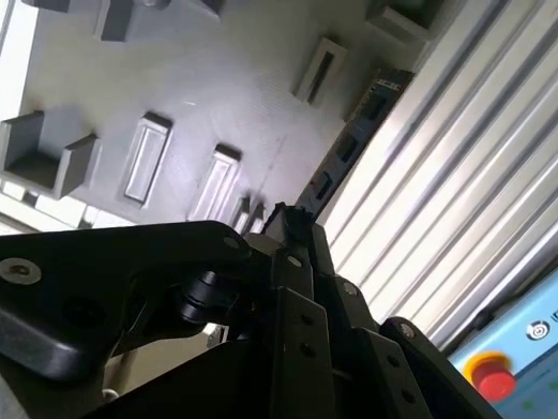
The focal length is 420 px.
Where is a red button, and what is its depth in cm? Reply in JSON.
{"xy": [492, 379], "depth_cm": 31.0}
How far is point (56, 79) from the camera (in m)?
0.250
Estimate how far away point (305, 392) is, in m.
0.071
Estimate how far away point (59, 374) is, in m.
0.066
